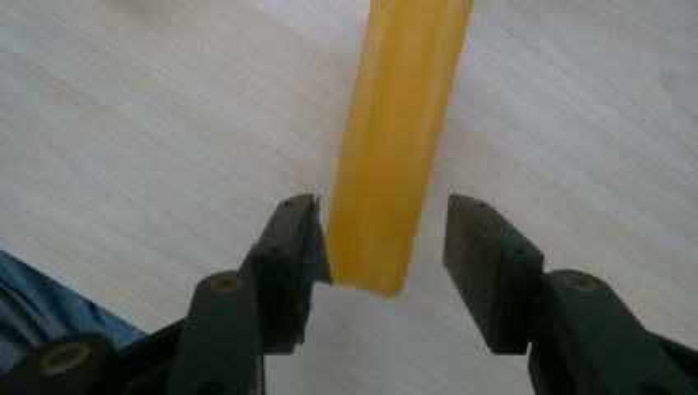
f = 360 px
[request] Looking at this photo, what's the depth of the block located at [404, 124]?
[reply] 12.9 cm
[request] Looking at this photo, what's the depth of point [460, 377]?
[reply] 19.5 cm
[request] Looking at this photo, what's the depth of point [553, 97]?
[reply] 16.6 cm
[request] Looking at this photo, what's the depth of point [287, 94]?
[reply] 17.7 cm
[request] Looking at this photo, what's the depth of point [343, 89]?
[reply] 17.4 cm
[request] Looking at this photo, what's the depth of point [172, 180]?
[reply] 18.9 cm
